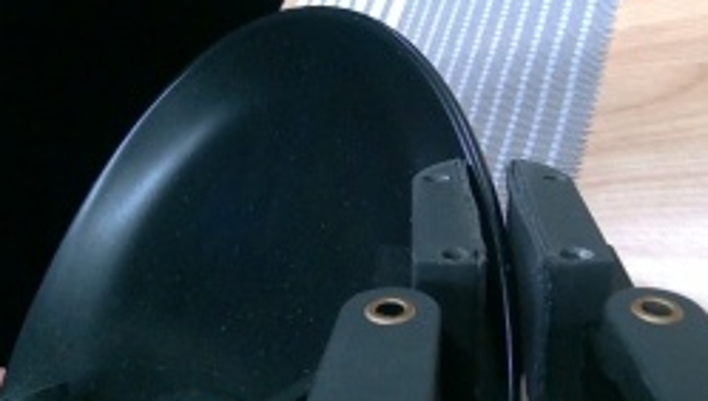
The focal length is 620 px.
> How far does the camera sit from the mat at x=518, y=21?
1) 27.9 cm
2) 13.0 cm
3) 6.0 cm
1) 27.9 cm
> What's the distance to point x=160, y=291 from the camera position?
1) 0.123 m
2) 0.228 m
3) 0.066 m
2) 0.228 m
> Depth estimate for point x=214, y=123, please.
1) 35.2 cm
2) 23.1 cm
2) 23.1 cm
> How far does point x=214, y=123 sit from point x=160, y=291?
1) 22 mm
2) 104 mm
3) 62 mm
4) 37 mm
3) 62 mm
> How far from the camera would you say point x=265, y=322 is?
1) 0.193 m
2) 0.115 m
1) 0.193 m
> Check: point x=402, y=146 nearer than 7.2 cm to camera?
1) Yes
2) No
2) No
